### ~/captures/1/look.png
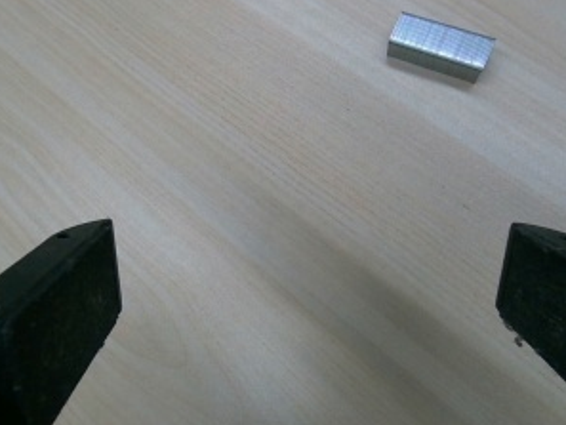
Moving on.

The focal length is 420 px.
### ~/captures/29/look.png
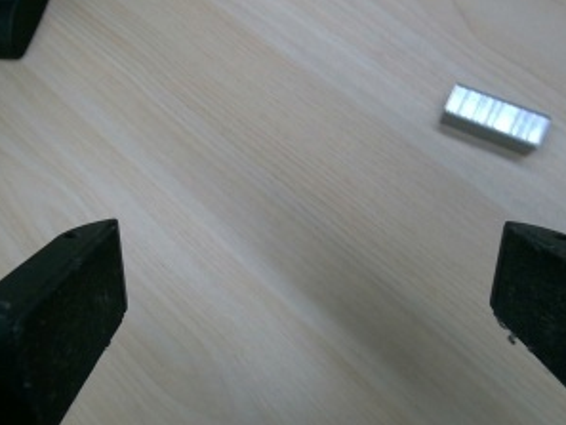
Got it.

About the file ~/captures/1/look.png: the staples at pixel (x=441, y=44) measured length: 3 cm
